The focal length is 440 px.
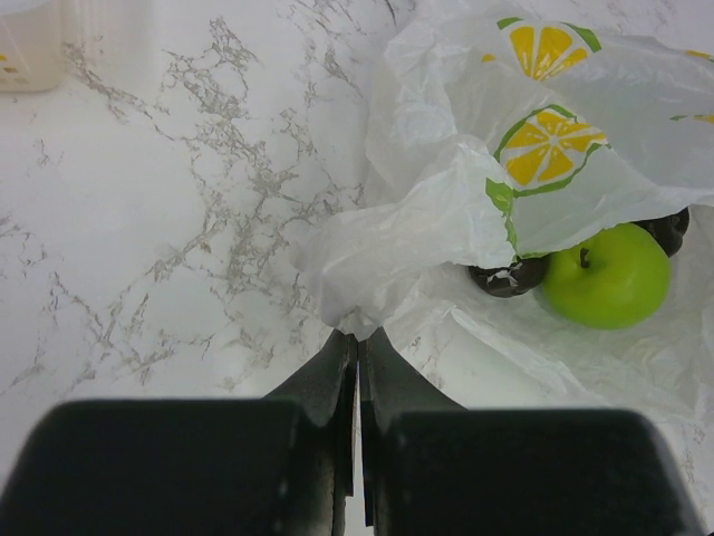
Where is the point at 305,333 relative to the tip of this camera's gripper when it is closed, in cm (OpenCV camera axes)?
(-3.6, 2.3, 13.7)

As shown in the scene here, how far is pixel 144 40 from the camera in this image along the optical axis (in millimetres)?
320

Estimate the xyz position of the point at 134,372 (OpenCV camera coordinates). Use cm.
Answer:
(-13.4, 6.0, 25.4)

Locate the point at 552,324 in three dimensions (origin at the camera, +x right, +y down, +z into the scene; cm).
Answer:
(14.1, 4.1, 32.5)

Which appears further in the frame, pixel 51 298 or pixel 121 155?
pixel 121 155

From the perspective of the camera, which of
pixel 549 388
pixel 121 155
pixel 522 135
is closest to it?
pixel 522 135

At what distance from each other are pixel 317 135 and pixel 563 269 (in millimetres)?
205

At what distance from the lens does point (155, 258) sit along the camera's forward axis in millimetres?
276

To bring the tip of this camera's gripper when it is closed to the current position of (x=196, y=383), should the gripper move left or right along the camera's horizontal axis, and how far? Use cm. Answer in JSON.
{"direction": "left", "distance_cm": 9.8}

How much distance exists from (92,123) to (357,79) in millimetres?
199

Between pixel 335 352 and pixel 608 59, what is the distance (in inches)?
11.57

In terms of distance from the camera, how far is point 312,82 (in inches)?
13.65

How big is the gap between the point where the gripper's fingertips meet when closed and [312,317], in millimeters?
146

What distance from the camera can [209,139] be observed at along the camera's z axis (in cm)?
31.0

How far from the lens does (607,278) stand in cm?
28.4

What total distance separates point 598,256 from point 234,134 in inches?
10.51

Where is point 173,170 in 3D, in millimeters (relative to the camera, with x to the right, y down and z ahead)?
(-129, -68, 296)

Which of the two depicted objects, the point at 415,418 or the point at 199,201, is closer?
the point at 415,418

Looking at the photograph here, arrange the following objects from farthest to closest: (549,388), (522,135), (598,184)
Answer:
1. (549,388)
2. (522,135)
3. (598,184)

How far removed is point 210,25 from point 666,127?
1.080ft

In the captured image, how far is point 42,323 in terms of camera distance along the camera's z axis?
9.81 inches

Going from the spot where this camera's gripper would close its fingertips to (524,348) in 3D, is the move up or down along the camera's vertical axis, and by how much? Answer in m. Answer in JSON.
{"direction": "down", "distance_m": 0.037}

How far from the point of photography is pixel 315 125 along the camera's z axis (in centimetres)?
33.6

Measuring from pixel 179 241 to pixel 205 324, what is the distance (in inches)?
2.26

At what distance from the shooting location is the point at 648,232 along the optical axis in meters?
0.30

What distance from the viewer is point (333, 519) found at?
0.227ft

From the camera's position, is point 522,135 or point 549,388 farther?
point 549,388
